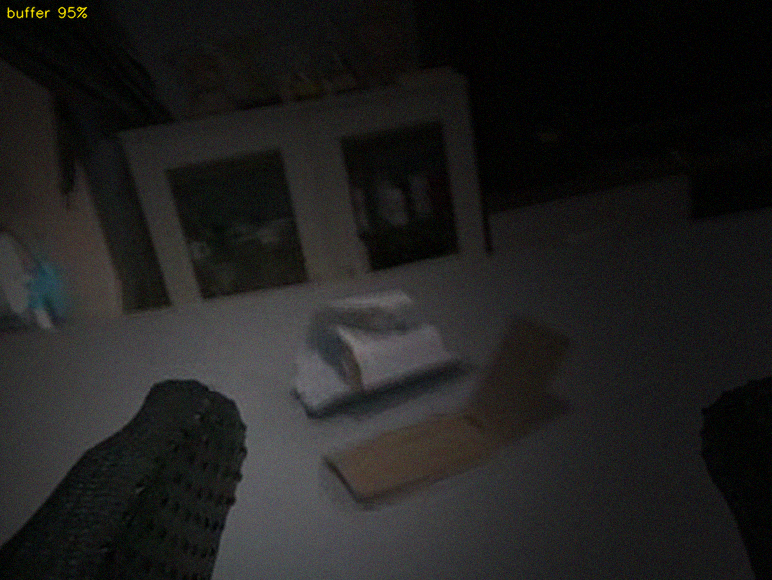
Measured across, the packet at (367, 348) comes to 6.5 centimeters.
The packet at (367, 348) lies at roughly 42.5 centimeters from the camera.
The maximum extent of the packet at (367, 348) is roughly 9.4 centimeters.
